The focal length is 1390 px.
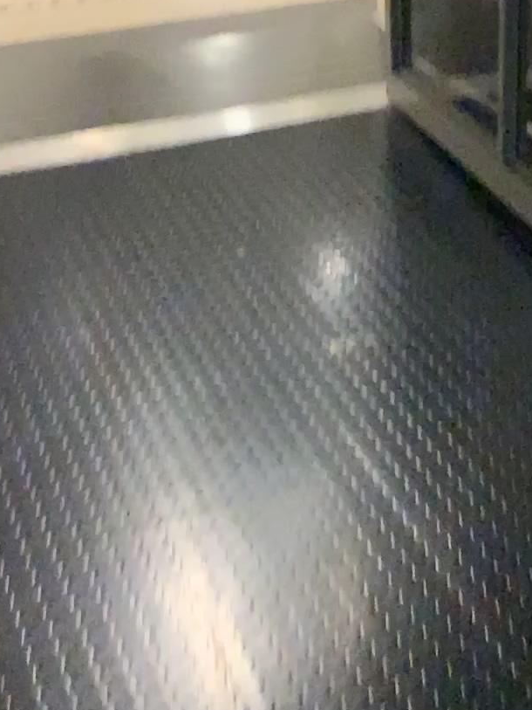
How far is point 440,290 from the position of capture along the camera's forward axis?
2.53m

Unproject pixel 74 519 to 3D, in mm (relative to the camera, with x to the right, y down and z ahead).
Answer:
(-266, 226, 2021)

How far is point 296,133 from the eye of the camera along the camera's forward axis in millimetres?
3258

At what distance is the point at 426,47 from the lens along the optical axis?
310cm

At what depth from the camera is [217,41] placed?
372 centimetres

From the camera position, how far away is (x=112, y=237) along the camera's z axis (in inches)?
110

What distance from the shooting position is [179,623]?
1.84m

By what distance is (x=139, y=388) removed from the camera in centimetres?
231

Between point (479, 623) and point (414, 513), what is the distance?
8.8 inches

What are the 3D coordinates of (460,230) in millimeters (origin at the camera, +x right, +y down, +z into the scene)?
(382, -241, 2724)

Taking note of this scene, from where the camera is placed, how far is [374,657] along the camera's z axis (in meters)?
1.77

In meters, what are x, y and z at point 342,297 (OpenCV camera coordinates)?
(0.14, -0.10, 2.54)

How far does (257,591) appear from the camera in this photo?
73.8 inches
